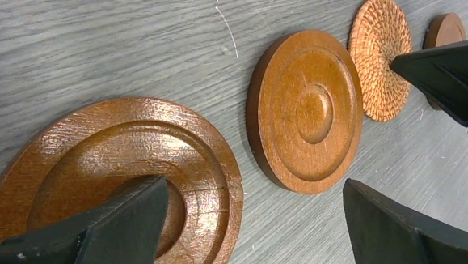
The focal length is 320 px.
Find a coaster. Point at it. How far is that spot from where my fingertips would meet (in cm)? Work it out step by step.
Where the fingertips would meet: at (254, 182), depth ~ 14.9 cm
Coaster: at (304, 116), depth ~ 21.4 cm
Forward = object depth - fingertip depth = 21.4 - 14.9 = 6.5 cm
Right of the fingertips ~ 3.3 cm
Down from the fingertips ~ -3.7 cm
Distance = sqrt(forward**2 + right**2 + down**2) = sqrt(6.5**2 + 3.3**2 + (-3.7)**2) = 8.2 cm
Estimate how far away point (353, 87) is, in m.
0.237
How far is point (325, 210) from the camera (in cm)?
24.4
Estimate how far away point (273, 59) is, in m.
0.182
